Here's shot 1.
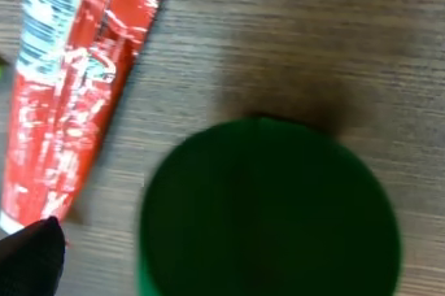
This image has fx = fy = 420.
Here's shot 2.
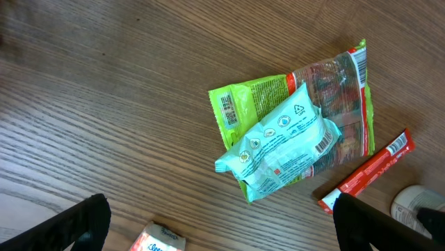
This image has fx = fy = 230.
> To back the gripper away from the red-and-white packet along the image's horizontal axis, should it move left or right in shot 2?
left
